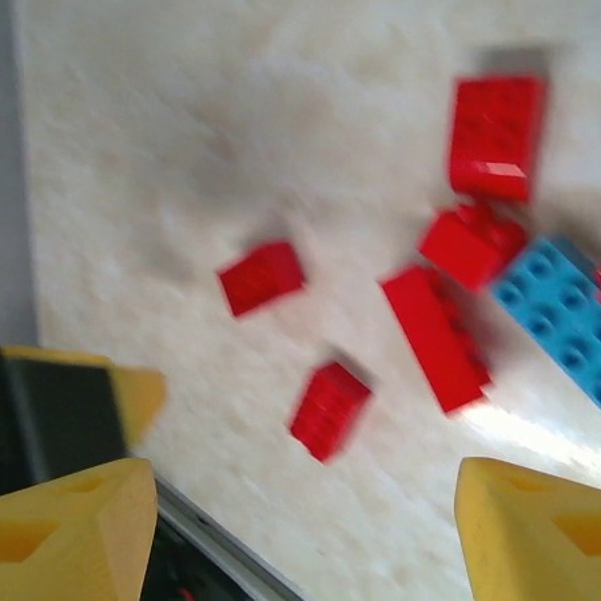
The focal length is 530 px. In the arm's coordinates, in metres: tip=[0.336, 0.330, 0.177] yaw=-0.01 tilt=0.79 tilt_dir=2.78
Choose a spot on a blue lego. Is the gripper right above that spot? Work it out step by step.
Blue lego: pixel (546, 287)
Spot straight below the gripper: (564, 325)
Offset right in the picture ≈ -0.008 m
Offset up in the picture ≈ 0.014 m
Picture right, in the arm's axes = (cos(yaw), sin(yaw)) = (cos(-0.01), sin(-0.01)) = (1.000, -0.010)
Picture up, in the arm's axes = (-sin(yaw), cos(yaw)) = (0.010, 1.000)
Move = offset right × picture right + offset up × picture up = -0.008 × (1.000, -0.010) + 0.014 × (0.010, 1.000) = (-0.008, 0.014) m
Target = tip + move = (0.336, 0.330) + (-0.008, 0.014) = (0.328, 0.344) m
Length of the move = √((-0.008)² + 0.014²) = 0.016 m
Lined up (within 0.02 m)? 0.016 < 0.02, so yes
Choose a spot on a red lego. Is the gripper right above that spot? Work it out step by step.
Red lego: pixel (498, 112)
Spot straight below the gripper: (564, 325)
Offset right in the picture ≈ -0.030 m
Offset up in the picture ≈ 0.078 m
Picture right, in the arm's axes = (cos(yaw), sin(yaw)) = (cos(-0.01), sin(-0.01)) = (1.000, -0.010)
Picture up, in the arm's axes = (-sin(yaw), cos(yaw)) = (0.010, 1.000)
Move = offset right × picture right + offset up × picture up = -0.030 × (1.000, -0.010) + 0.078 × (0.010, 1.000) = (-0.029, 0.078) m
Target = tip + move = (0.336, 0.330) + (-0.029, 0.078) = (0.307, 0.408) m
Length of the move = √((-0.029)² + 0.078²) = 0.083 m
Lined up (within 0.02 m)? 0.083 ≥ 0.02, so no
